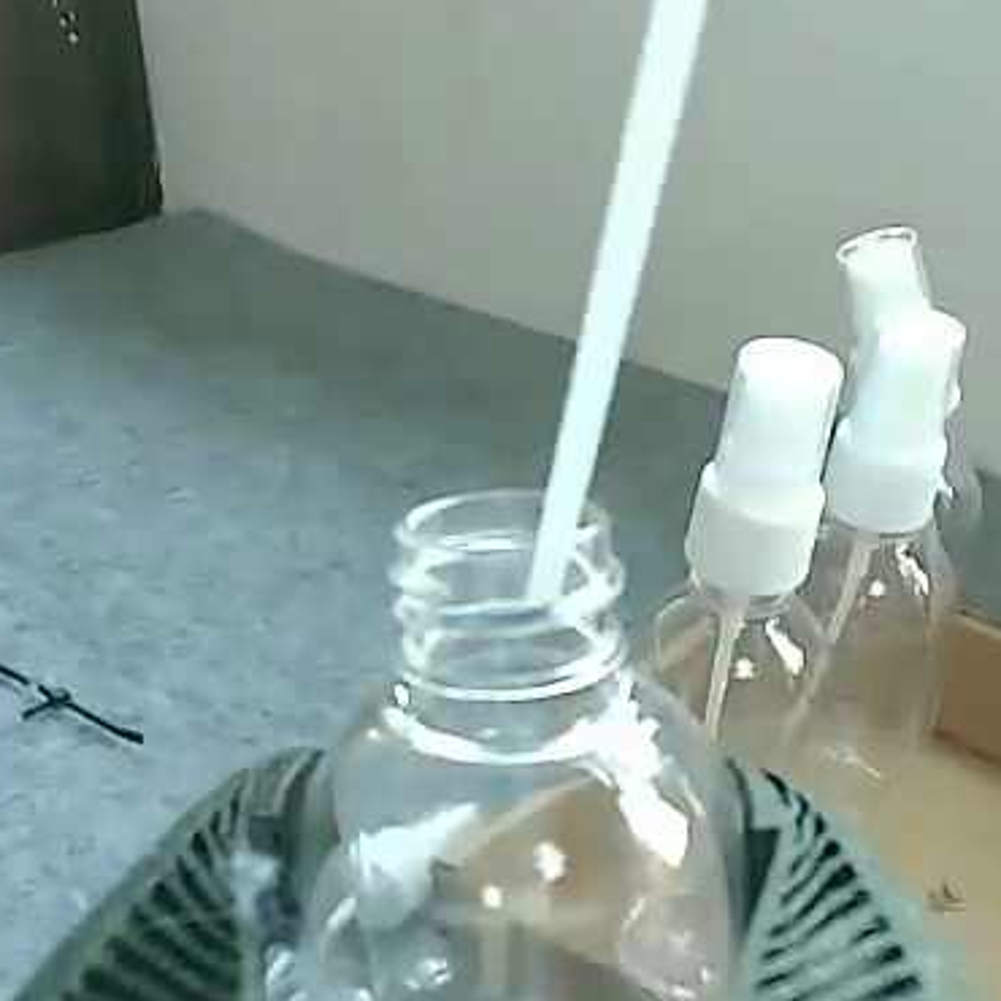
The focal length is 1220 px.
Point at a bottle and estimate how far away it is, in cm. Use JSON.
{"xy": [518, 896], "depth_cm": 9.8}
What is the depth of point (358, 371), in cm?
54.8
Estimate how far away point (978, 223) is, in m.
0.45
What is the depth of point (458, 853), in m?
0.10
